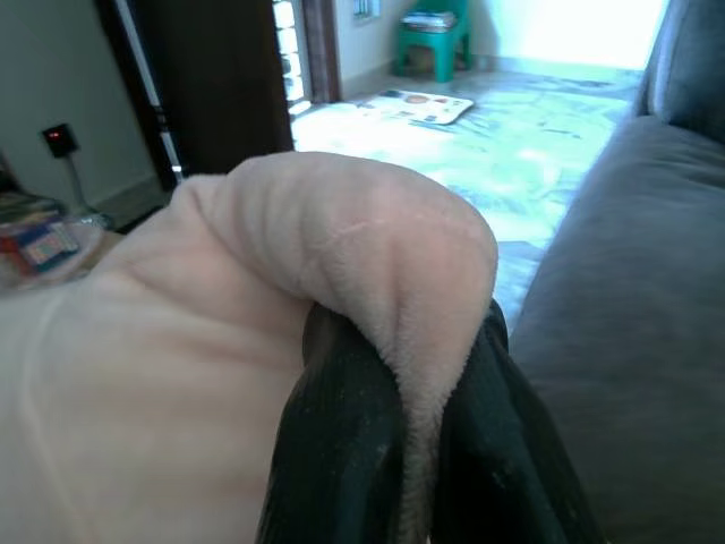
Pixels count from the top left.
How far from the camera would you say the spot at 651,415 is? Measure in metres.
The spot at 651,415 appears at a camera distance of 0.257 metres.
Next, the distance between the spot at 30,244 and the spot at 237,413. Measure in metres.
Between the spot at 30,244 and the spot at 237,413, the distance is 0.671 metres.
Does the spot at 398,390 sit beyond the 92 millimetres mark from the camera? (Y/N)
N
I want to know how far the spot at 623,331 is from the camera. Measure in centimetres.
Relative to the camera, the spot at 623,331 sits at a depth of 30.5 centimetres.
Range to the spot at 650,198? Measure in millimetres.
Measured from the camera, the spot at 650,198 is 460 millimetres away.
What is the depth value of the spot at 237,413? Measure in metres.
The z-distance from the camera to the spot at 237,413 is 0.103 metres.
